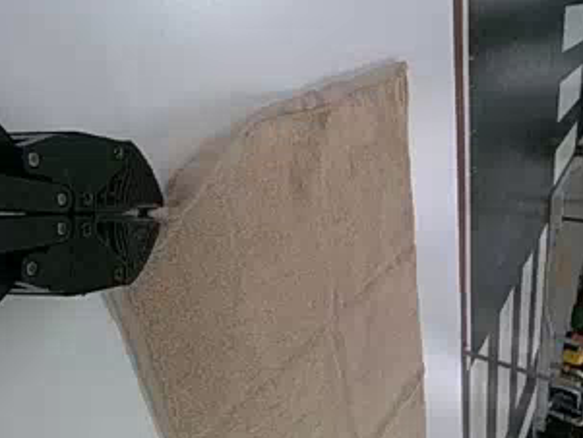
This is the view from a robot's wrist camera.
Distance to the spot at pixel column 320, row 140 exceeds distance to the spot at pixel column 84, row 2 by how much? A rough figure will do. Relative to the spot at pixel column 84, row 2, the spot at pixel column 320, row 140 is further back by 13 cm.
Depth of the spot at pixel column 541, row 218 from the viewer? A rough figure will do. Seen from the camera, the spot at pixel column 541, row 218 lies at a depth of 552 cm.
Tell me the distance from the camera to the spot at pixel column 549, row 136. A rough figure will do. The spot at pixel column 549, row 136 has a depth from the camera of 529 cm.
